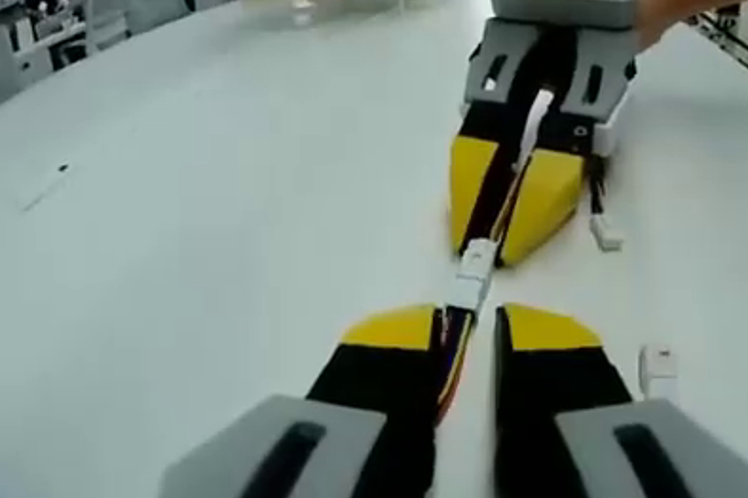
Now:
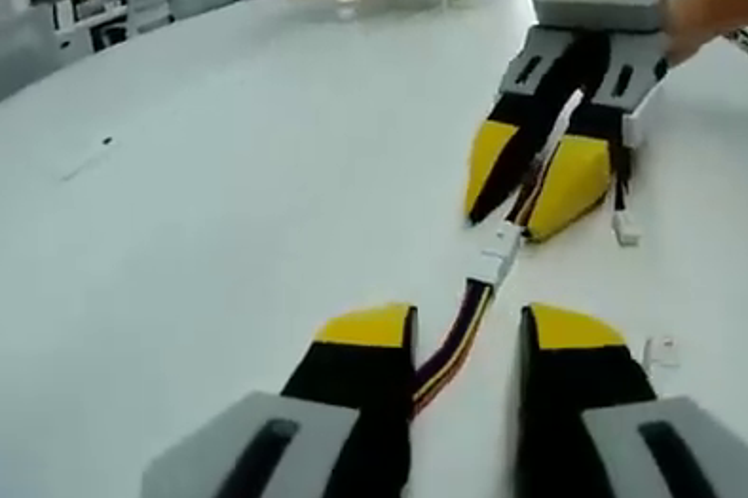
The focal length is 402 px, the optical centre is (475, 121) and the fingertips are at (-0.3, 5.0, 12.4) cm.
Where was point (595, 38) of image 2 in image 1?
[560, 34]
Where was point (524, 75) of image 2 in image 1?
[491, 77]
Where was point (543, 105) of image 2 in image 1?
[516, 114]
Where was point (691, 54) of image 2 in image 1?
[654, 41]
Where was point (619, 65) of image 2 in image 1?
[588, 65]
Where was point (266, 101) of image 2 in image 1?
[226, 115]
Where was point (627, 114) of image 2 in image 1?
[600, 124]
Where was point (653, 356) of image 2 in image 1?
[649, 367]
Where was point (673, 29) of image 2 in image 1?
[641, 22]
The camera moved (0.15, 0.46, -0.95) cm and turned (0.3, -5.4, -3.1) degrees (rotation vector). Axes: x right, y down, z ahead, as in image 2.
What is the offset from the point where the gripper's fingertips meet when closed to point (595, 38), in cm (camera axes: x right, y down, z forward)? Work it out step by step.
Match in image 1: (560, 34)
Lens distortion: too large to triangulate
Depth ≈ 22.4 cm
Right of the camera ≈ 7.0 cm
Down from the camera ≈ -4.8 cm
Offset = (right, down, depth) - fingertips = (7.0, -4.8, 22.4) - (-0.3, 5.0, 12.4) = (7.3, -9.8, 10.0) cm
Would closing now pinch that exact spot? no
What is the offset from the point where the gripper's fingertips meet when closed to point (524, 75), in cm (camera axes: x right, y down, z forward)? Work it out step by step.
Match in image 1: (491, 77)
Lens distortion: small
With the camera's turn undone = (491, 77) rotated by (-0.3, 5.4, 3.1) degrees = (531, 81)
Disparity in x = 531 - 524 = 7 px, too small to triangulate
Depth ≈ 21.8 cm
Right of the camera = (x - centre x) · depth / focal length = (524 - 475) · 21.8 / 402 = 2.7 cm
Down from the camera = (y - centre y) · depth / focal length = (75 - 121) · 21.8 / 402 = -2.5 cm
Offset = (right, down, depth) - fingertips = (2.7, -2.5, 21.8) - (-0.3, 5.0, 12.4) = (3.0, -7.5, 9.4) cm
Would closing now pinch that exact spot? no
